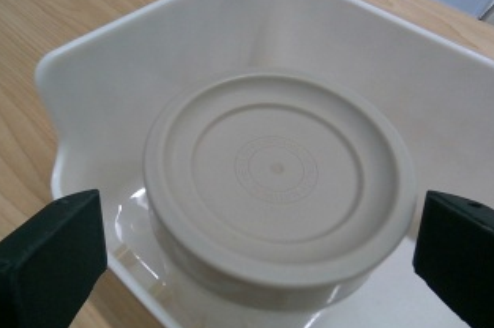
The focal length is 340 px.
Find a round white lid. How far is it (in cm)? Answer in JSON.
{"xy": [278, 172], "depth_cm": 10.5}
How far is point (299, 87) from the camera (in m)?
0.121
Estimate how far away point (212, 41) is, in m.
0.179
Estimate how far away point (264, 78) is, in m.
0.121
